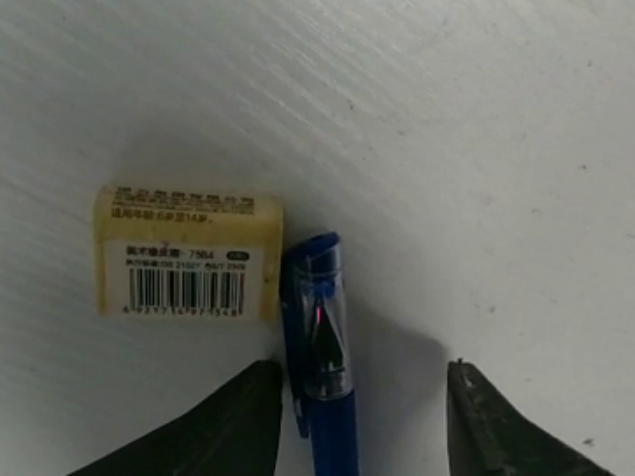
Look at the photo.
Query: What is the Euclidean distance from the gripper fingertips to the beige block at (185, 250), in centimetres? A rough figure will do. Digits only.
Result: 5
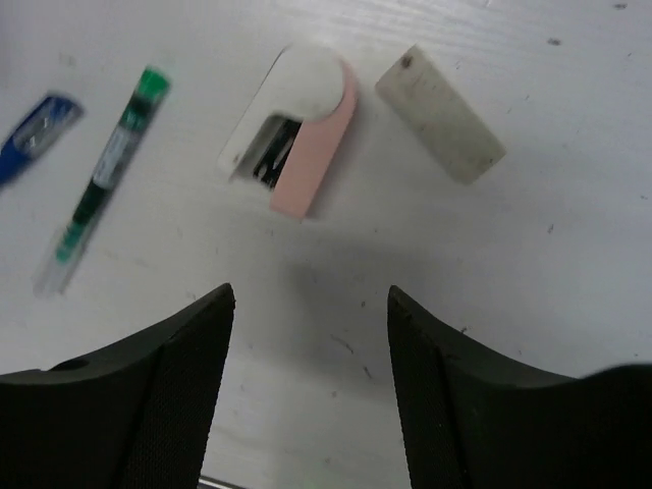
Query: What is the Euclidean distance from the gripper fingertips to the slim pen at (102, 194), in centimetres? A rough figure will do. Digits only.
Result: 12
